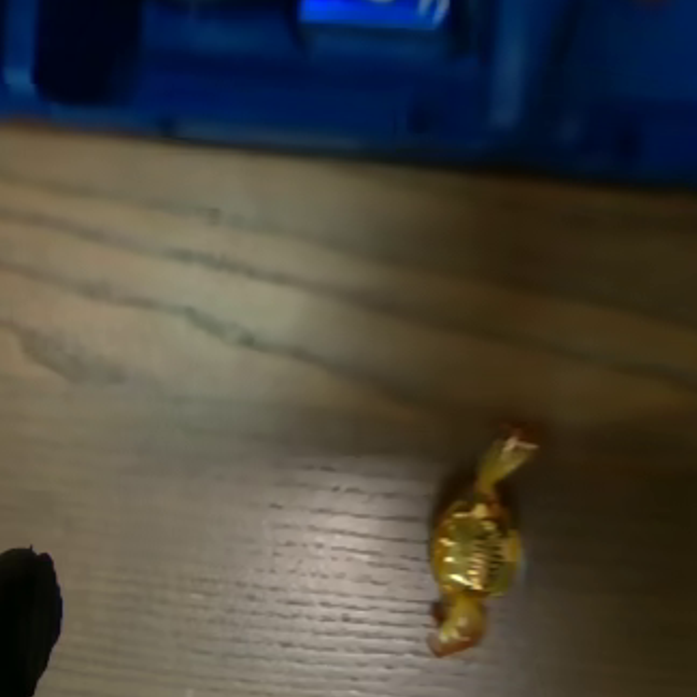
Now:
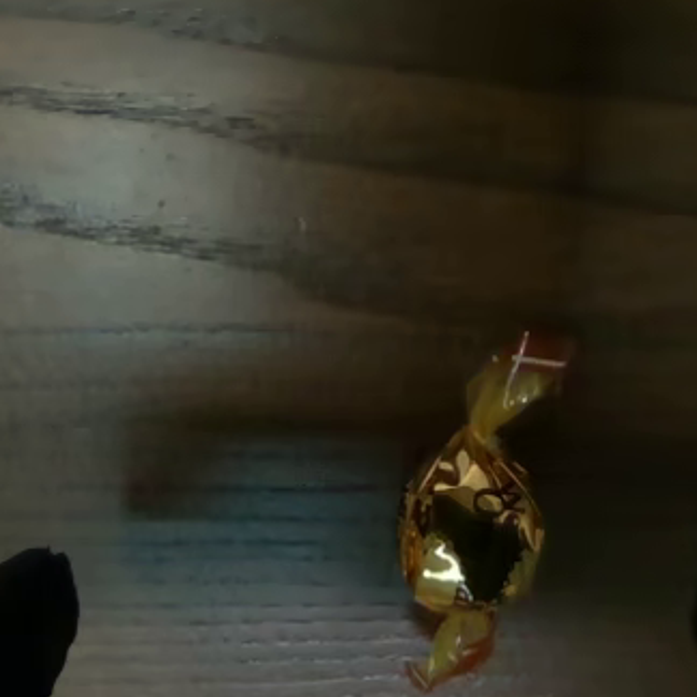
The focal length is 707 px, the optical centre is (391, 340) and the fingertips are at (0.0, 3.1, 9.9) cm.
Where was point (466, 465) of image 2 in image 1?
[476, 505]
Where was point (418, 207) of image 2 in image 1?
[454, 350]
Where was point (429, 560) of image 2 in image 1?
[447, 562]
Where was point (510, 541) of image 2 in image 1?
[496, 552]
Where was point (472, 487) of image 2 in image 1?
[478, 516]
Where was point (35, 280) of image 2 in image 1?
[230, 373]
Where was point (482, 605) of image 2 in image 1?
[478, 592]
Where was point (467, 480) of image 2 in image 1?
[476, 512]
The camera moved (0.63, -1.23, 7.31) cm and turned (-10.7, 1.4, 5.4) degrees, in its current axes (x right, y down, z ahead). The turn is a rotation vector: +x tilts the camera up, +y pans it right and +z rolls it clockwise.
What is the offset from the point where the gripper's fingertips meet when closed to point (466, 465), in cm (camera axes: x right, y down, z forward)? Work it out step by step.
Match in image 1: (476, 505)
Lens distortion: small
With the camera's turn undone = (476, 505) rotated by (10.7, -1.4, -5.4) degrees = (465, 362)
Shift in y = 362 - 465 = -103 px
Pixels from centre = 362 - 340 = 22 px
Depth = (focal length × move down - pixels from centre × move ahead) / shift = (707 × (-1.23) - 22 × 7.31) / (-103) = (-869.61 - 160.82) / (-103) = -1030.43 / (-103) = 10.0 cm
Right of the camera = (x - centre x) × depth / focal length = (466 - 391) × 10.0 / 707 = 1.1 cm
Down from the camera = (y - centre y) × depth / focal length = (465 - 340) × 10.0 / 707 = 1.8 cm
From the fingertips = (right, down, depth) - fingertips = (1.1, 1.8, 10.0) - (0.0, 3.1, 9.9) = (1.1, -1.3, 0.1) cm
Between the fingers? maybe
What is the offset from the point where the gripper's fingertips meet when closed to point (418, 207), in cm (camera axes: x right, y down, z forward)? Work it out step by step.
Match in image 1: (454, 350)
Lens distortion: small, but the point shifts too little to triangulate reliably
Depth ≈ 10.2 cm
Right of the camera = (x - centre x) × depth / focal length = (418 - 391) × 10.2 / 707 = 0.4 cm
Down from the camera = (y - centre y) × depth / focal length = (207 - 340) × 10.2 / 707 = -1.9 cm
From the fingertips = (right, down, depth) - fingertips = (0.4, -1.9, 10.2) - (0.0, 3.1, 9.9) = (0.4, -5.0, 0.3) cm
Between the fingers? no
